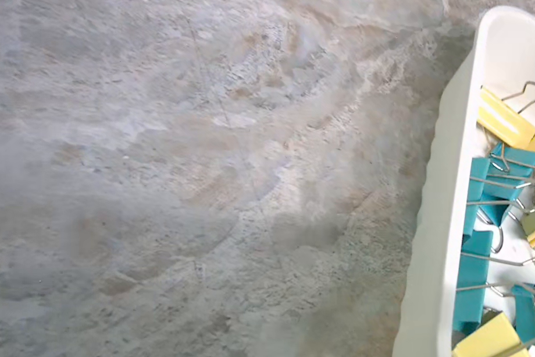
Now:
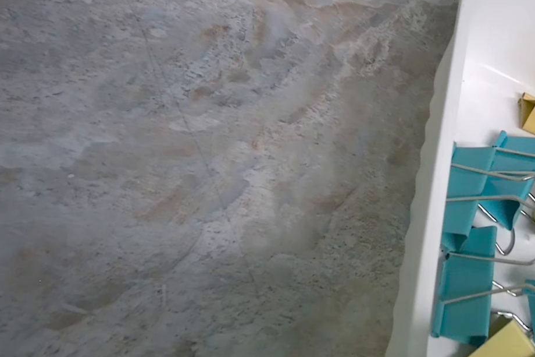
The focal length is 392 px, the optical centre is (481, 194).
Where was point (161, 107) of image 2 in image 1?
[206, 103]
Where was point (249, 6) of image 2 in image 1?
[285, 19]
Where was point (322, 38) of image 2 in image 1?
[346, 55]
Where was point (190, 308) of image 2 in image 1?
[226, 286]
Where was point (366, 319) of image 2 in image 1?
[376, 311]
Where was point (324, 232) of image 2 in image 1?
[342, 229]
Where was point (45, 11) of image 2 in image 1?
[108, 5]
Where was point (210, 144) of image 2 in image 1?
[248, 141]
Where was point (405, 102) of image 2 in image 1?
[416, 120]
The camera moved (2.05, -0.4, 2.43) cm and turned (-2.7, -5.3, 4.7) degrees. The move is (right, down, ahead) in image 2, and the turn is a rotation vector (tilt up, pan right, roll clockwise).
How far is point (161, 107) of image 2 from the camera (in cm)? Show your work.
Same point in image 1: (206, 103)
Lens distortion: small, but non-square pixels can throw off triangulation
Estimated depth ≈ 15.7 cm
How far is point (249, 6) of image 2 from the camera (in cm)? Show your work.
Same point in image 1: (285, 19)
Lens distortion: small, but non-square pixels can throw off triangulation
Estimated depth ≈ 19.4 cm
